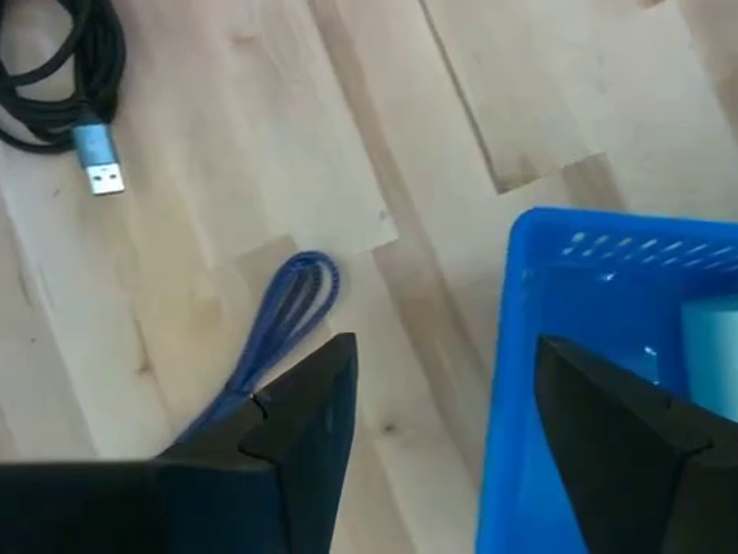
Work out how far left or right the blue basket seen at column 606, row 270 is from the claw. Measure in centimeters. Format: JSON Positive means left.
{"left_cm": -6.5}
In the approach direction, what's the distance between the fingertips and the blue basket (centimeters)? Format: JSON
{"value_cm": 8.2}
